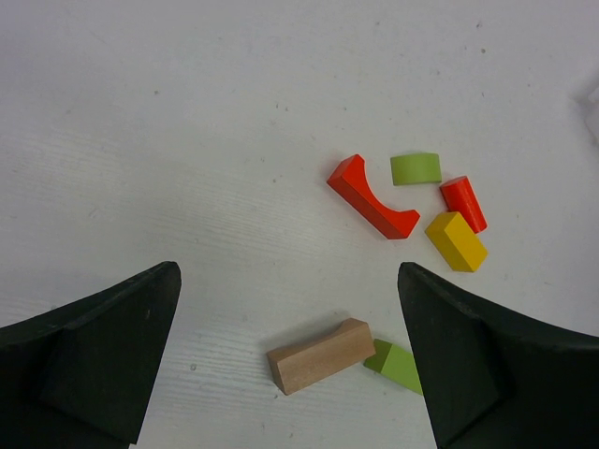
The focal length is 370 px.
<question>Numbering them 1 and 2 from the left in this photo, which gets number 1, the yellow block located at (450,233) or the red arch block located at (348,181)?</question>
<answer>the red arch block</answer>
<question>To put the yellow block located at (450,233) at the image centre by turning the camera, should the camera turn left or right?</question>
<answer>right</answer>
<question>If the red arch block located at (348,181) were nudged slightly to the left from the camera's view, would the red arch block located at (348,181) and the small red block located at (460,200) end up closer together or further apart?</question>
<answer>further apart</answer>
